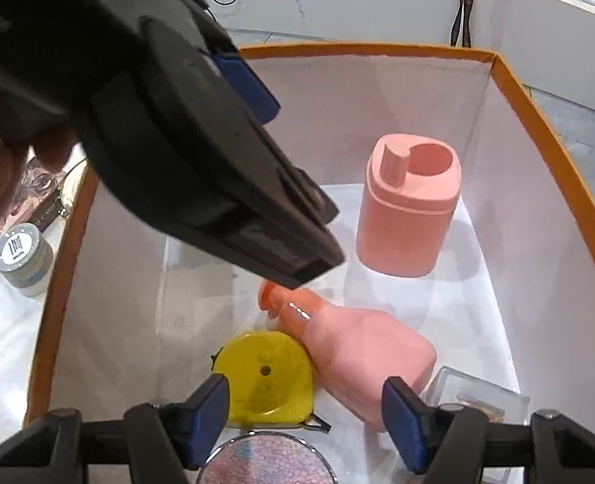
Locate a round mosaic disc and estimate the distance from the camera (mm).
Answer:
(263, 472), 184 mm

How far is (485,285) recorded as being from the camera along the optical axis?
0.26 m

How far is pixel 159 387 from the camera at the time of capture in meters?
0.23

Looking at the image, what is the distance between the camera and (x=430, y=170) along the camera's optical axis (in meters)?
0.23

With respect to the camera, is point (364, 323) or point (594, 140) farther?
point (594, 140)

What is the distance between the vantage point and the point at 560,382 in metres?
0.18

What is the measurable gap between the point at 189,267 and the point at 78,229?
11.9 centimetres

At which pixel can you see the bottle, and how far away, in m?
(362, 349), 0.199 m

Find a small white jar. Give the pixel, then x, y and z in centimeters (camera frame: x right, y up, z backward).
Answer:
(22,253), at (-18.3, -0.4, -25.2)

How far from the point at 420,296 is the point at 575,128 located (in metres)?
1.08

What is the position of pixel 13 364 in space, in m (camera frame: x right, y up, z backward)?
(-0.189, -0.076, -0.240)

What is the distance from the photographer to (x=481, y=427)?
84mm

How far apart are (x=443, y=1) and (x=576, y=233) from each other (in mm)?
1102

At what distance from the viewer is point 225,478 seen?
0.18 metres

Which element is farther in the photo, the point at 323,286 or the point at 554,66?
the point at 554,66

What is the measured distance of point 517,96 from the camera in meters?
0.21

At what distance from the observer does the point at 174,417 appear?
9.9 centimetres

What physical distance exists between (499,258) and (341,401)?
130 mm

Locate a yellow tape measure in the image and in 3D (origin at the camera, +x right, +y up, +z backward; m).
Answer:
[268, 376], at (-0.015, -0.068, -0.216)

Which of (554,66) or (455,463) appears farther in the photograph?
(554,66)

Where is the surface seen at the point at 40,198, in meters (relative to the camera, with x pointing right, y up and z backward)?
(-0.194, 0.036, -0.294)
